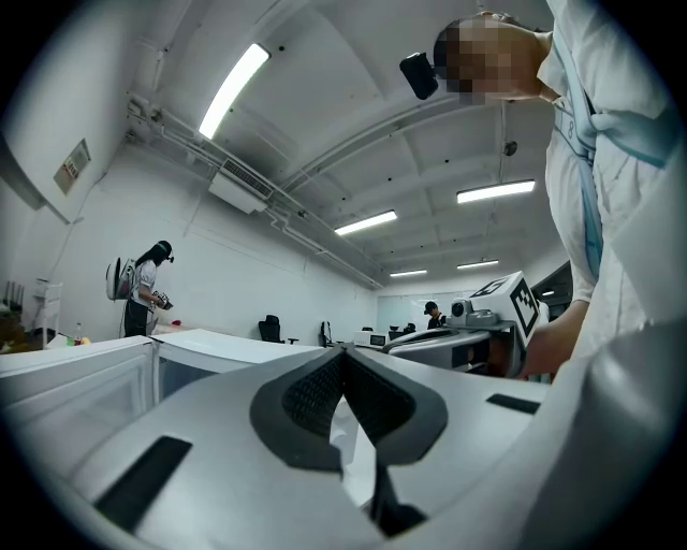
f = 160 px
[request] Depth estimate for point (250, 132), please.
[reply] About 171.2 cm
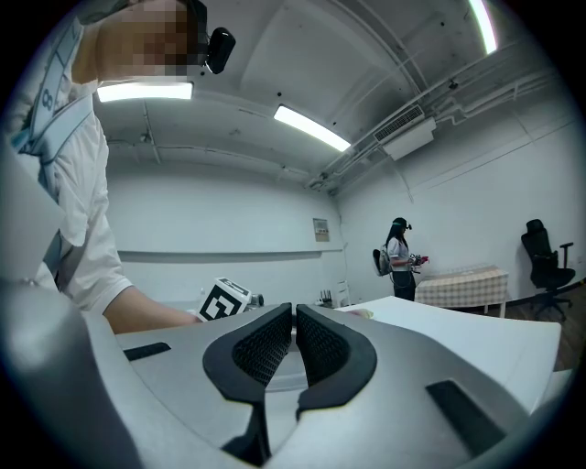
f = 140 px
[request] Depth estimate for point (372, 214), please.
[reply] About 274.1 cm
